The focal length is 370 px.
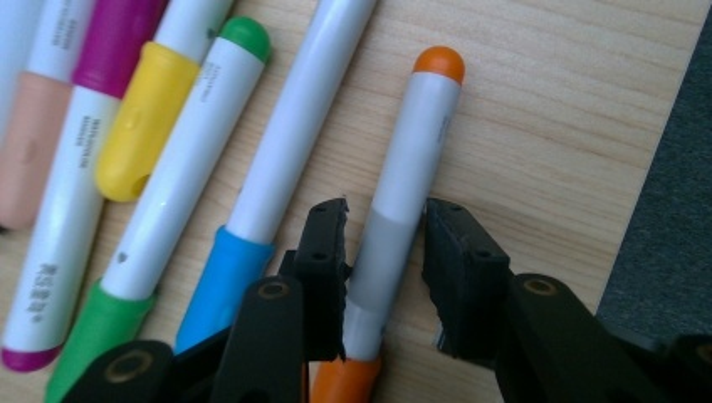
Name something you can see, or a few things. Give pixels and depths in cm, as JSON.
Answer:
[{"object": "blue-capped marker", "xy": [277, 168], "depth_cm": 10.4}, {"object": "orange-capped marker", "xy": [415, 151], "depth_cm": 10.1}]

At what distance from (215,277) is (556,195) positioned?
0.104 m

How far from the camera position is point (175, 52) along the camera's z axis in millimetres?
104

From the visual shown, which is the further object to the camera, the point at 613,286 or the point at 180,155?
the point at 613,286

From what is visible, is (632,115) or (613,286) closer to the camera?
(632,115)

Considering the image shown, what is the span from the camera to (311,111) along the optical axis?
4.06 inches

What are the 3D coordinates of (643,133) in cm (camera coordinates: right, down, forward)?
(8.6, -2.0, 10.8)

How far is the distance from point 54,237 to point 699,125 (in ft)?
3.220

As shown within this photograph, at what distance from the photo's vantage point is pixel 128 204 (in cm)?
12.0

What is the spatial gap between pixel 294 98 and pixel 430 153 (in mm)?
41

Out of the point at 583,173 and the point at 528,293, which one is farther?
the point at 583,173

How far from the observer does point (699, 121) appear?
27.85 inches

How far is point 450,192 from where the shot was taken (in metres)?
0.112

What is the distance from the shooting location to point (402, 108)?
0.343 ft

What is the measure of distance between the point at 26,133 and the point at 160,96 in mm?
43

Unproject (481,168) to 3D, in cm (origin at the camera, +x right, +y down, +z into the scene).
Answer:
(3.9, -1.0, 11.2)

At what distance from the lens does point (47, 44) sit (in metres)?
0.107

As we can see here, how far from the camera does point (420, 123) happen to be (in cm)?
10.0
